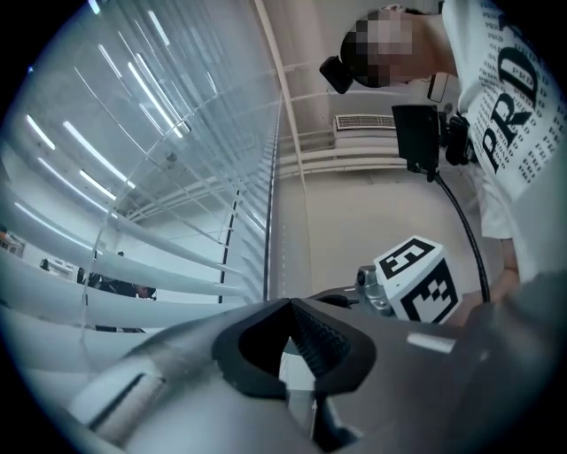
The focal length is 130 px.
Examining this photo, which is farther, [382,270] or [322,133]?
[322,133]

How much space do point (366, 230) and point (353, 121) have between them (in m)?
1.122

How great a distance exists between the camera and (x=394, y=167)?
50.29 inches

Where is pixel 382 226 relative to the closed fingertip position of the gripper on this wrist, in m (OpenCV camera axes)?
(1.056, -0.058, 1.171)

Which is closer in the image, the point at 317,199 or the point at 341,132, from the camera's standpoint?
the point at 341,132

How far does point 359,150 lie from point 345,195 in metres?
0.539

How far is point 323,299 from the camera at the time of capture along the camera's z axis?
0.537 ft

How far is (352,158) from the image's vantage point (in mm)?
1263

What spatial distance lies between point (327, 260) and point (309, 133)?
4.595ft

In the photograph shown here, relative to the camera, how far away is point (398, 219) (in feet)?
4.147

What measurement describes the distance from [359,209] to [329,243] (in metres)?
0.538

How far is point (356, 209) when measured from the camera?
1414 mm

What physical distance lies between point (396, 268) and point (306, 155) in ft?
4.538

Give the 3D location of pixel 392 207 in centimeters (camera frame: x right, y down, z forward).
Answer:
(127.6, -23.7, 132.8)

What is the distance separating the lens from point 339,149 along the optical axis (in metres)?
1.186

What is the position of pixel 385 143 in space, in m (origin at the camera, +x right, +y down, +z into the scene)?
(1.112, -0.929, 1.129)

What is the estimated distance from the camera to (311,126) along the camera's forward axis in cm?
128.9

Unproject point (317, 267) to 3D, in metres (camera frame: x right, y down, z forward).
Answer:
(0.326, 0.408, 1.299)

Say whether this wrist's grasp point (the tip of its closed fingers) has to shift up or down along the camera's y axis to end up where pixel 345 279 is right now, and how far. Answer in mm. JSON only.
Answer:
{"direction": "down", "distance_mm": 463}

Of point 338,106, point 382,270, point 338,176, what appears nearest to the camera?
point 382,270

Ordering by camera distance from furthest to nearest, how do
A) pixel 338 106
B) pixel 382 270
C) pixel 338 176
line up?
pixel 338 176 > pixel 338 106 > pixel 382 270

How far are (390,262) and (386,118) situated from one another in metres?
1.709

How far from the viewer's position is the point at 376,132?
1.070 metres

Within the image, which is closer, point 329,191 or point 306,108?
point 306,108

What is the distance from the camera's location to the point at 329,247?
1340mm

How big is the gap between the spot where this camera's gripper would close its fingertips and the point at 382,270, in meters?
0.091
